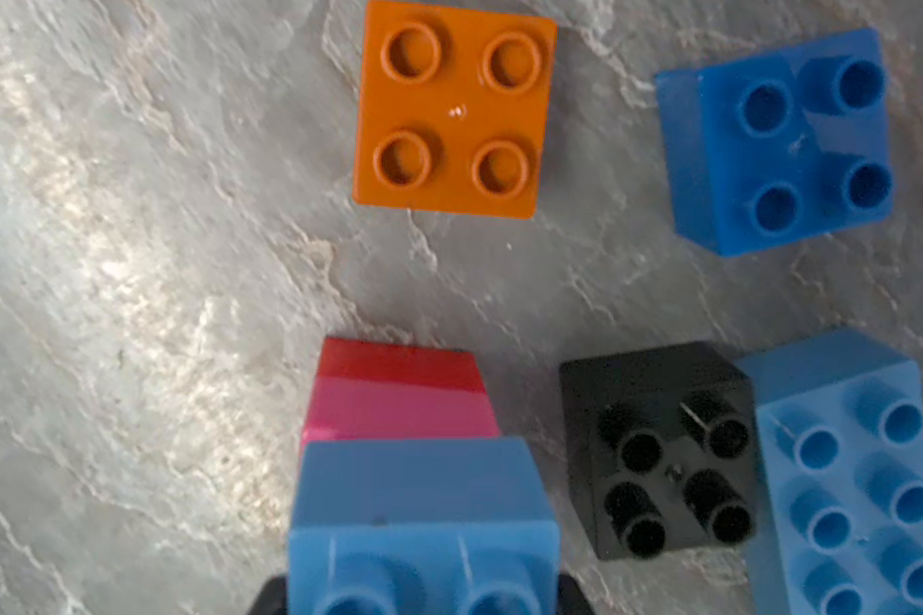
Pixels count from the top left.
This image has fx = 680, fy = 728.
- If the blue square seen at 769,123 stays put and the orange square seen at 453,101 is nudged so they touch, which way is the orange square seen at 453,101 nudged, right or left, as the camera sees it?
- Right.
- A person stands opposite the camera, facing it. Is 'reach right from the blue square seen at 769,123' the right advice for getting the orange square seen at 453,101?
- Yes.
